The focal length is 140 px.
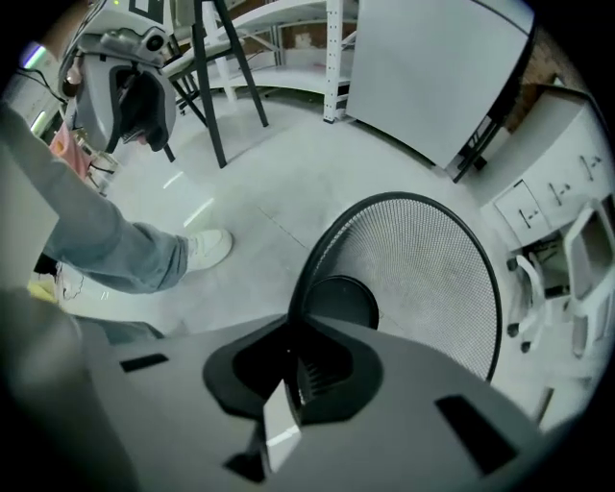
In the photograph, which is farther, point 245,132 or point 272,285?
point 245,132

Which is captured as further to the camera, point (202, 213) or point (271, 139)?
point (271, 139)

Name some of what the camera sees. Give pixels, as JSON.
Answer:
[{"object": "grey panel", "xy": [433, 68]}, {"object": "wastebasket", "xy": [423, 269]}]

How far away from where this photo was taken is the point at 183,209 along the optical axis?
1.474 feet

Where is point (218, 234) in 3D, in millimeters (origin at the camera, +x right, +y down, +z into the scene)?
(-222, -27, 352)

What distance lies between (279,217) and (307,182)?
16.2 cm

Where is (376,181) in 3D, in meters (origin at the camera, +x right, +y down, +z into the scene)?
(0.260, -0.227, 0.460)

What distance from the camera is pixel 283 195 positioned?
0.45 meters

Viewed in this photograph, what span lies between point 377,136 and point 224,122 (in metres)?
0.88

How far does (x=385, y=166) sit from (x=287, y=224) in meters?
0.45

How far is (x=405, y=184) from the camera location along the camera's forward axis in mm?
453

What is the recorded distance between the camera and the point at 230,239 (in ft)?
1.23

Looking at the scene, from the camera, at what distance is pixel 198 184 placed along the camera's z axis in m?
0.49

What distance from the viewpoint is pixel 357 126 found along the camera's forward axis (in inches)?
23.23

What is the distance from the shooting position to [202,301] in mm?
341

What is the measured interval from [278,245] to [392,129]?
66.7 centimetres

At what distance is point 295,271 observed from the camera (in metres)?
0.37

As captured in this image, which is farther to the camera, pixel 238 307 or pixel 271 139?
pixel 271 139
